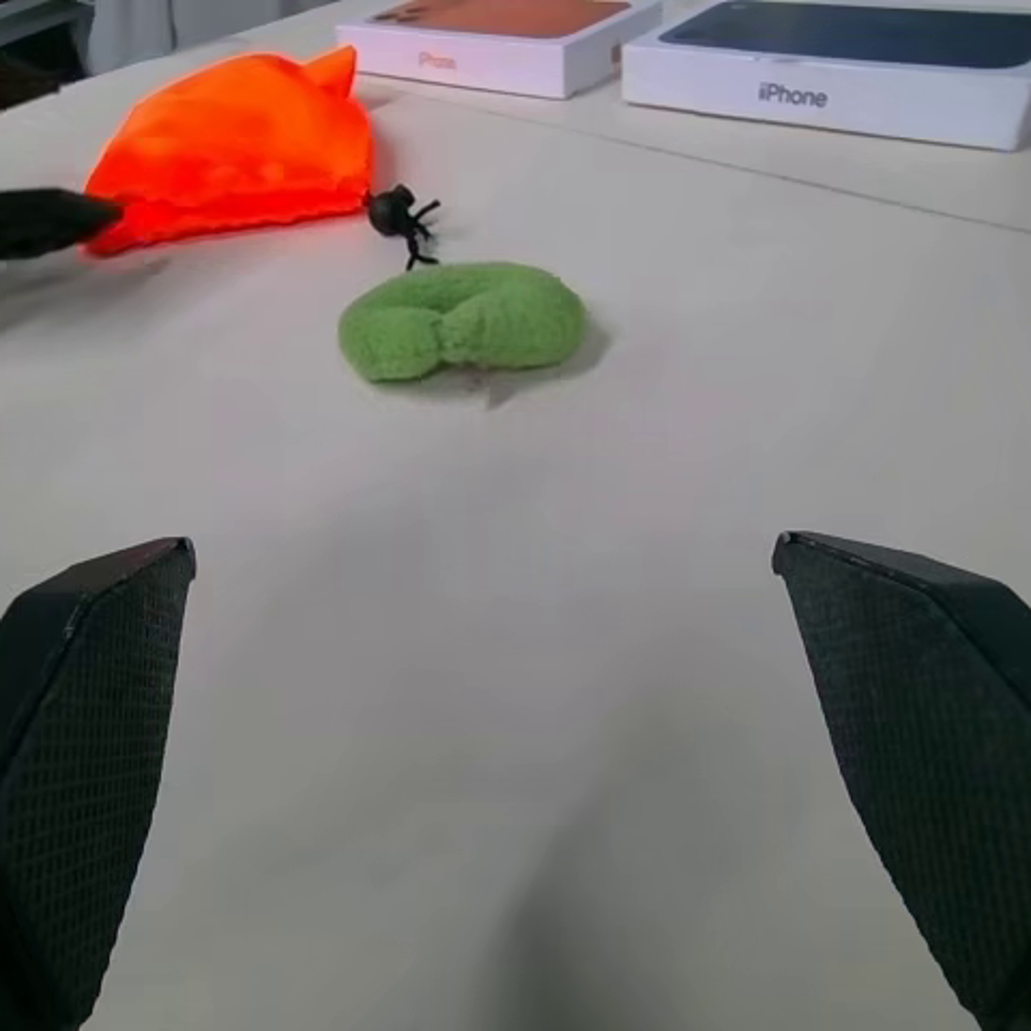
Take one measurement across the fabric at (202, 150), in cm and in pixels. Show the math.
Physical size ≈ 12.2 cm
Edge pixels: (97, 168), (368, 122)
Size in pixels = √((368 - 97)² + (168 - 122)²) = 275 px
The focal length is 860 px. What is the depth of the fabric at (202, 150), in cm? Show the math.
Depth = focal length · physical size / size in pixels = 860 · 12.2 / 275 = 38.2 cm
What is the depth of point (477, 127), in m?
0.42
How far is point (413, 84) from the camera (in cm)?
49.3
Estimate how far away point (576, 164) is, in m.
0.37
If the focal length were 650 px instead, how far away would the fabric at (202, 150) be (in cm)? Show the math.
Depth = focal length · physical size / size in pixels = 650 · 12.2 / 275 = 28.8 cm
